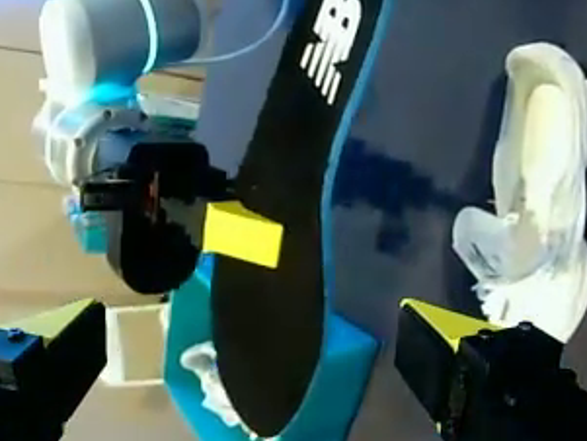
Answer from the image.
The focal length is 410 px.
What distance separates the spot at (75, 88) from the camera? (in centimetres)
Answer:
Roughly 35.3 centimetres.
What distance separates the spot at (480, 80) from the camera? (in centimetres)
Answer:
Roughly 41.1 centimetres.
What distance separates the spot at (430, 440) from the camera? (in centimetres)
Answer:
Roughly 45.7 centimetres.
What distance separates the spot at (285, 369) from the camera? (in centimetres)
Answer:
Roughly 19.3 centimetres.
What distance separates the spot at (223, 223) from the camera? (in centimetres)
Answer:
Roughly 20.1 centimetres.
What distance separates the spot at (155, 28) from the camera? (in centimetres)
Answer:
Roughly 37.4 centimetres.
